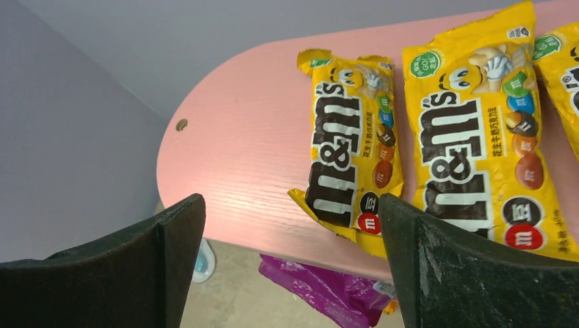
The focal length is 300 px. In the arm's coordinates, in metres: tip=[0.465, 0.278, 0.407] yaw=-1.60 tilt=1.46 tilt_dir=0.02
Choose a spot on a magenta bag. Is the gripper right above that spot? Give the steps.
Magenta bag: at (350, 297)
Going straight down, the gripper lands at: (293, 200)
Offset right in the image ≈ -0.010 m, ignoring height (the point only appears right of the landing spot because of the viewpoint)
Offset up in the image ≈ -0.025 m
Image right, in the arm's axes = (cos(yaw), sin(yaw)) = (cos(-1.60), sin(-1.60)) = (-0.029, -1.000)
Image up, in the arm's axes = (-sin(yaw), cos(yaw)) = (1.000, -0.029)
Move = offset right · image right + offset up · image up = -0.010 · (-0.029, -1.000) + (-0.025) · (1.000, -0.029) = (-0.025, 0.011) m
Goal = tip + move = (0.465, 0.278) + (-0.025, 0.011) = (0.440, 0.289) m
Length of the move = √((-0.025)² + 0.011²) = 0.027 m
Lined up (within 0.02 m)? 0.027 ≥ 0.02, so no
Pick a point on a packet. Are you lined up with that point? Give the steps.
Packet: at (485, 184)
Going straight down, the gripper lands at: (293, 200)
Offset right in the image ≈ 0.086 m
Offset up in the image ≈ -0.005 m, ignoring height (the point only appears above the landing spot because of the viewpoint)
Image right, in the arm's axes = (cos(yaw), sin(yaw)) = (cos(-1.60), sin(-1.60)) = (-0.029, -1.000)
Image up, in the arm's axes = (-sin(yaw), cos(yaw)) = (1.000, -0.029)
Move = offset right · image right + offset up · image up = 0.086 · (-0.029, -1.000) + (-0.005) · (1.000, -0.029) = (-0.007, -0.086) m
Goal = tip + move = (0.465, 0.278) + (-0.007, -0.086) = (0.458, 0.192) m
Length of the move = √((-0.007)² + (-0.086)²) = 0.086 m
Lined up (within 0.02 m)? 0.086 ≥ 0.02, so no
